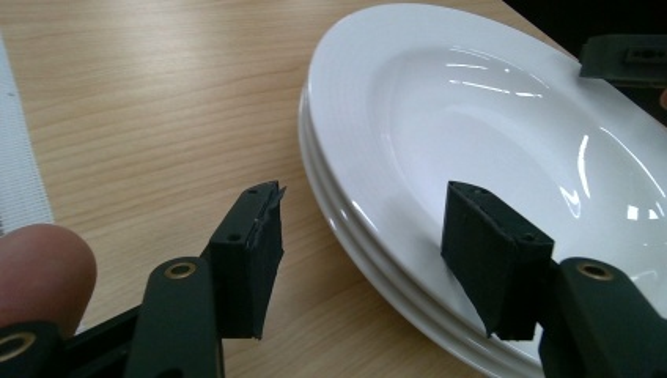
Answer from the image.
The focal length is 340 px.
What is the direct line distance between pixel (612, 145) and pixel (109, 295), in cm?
25.7 cm

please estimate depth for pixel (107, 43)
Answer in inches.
7.5 in

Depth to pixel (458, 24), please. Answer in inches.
8.2 in

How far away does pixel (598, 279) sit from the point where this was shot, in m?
0.061 m

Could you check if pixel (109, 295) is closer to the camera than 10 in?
yes

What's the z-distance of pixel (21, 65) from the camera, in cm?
16.5 cm

